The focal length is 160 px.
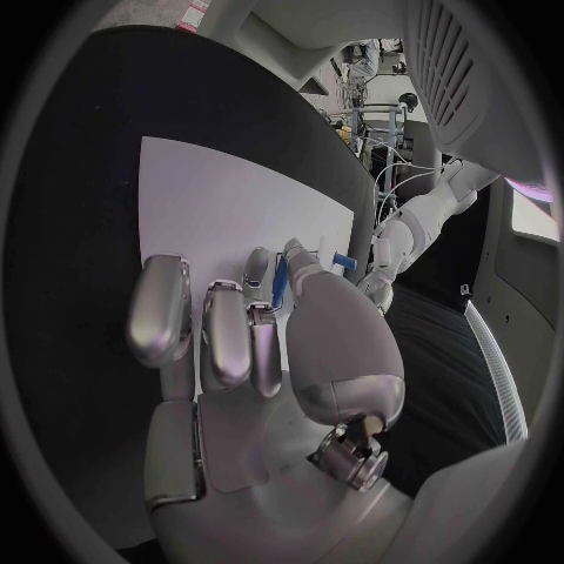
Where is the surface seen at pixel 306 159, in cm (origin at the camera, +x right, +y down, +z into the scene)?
(3.9, -13.3, 19.0)

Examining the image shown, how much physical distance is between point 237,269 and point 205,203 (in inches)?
2.33

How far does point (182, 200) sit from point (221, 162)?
0.04m

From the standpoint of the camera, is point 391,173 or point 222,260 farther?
point 391,173

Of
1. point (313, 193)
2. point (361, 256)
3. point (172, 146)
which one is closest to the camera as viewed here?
point (172, 146)

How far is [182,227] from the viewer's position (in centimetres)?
10.4

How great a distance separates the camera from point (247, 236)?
0.15 meters

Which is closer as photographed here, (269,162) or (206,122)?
(206,122)

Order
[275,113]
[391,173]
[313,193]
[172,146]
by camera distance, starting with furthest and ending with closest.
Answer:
[391,173] → [313,193] → [275,113] → [172,146]

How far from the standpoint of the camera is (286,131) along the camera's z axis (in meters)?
0.15

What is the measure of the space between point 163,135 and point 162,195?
1.37 inches

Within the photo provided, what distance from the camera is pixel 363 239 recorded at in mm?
496

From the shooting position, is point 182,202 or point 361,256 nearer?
point 182,202

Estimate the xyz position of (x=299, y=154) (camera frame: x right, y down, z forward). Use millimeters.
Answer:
(28, -130, 178)

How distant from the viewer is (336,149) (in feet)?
0.80

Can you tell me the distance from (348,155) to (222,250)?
31.9cm

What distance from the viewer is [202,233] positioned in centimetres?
11.8

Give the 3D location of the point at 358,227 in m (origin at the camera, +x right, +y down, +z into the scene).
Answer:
(0.243, -0.128, 0.425)

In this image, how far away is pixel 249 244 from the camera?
0.16 m

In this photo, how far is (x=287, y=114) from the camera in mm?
148

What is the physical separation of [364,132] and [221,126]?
1.66 meters

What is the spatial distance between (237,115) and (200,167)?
5.5cm

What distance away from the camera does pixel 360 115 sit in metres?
1.00
